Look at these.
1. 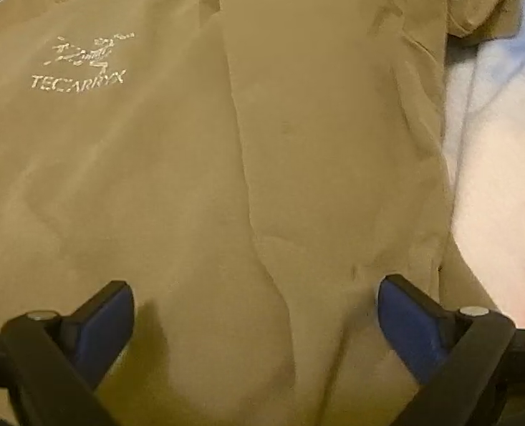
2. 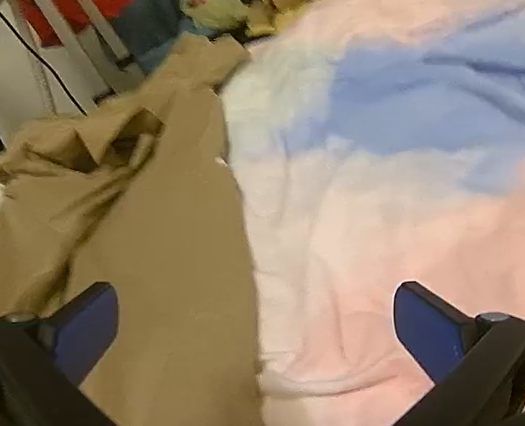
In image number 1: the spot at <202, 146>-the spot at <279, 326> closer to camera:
The spot at <279, 326>
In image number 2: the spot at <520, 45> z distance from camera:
35.0 cm
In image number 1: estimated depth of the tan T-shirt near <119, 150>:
21.5 cm
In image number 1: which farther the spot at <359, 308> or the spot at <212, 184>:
The spot at <212, 184>
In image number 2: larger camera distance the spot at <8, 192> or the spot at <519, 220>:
The spot at <8, 192>
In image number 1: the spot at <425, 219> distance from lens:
16.4 cm
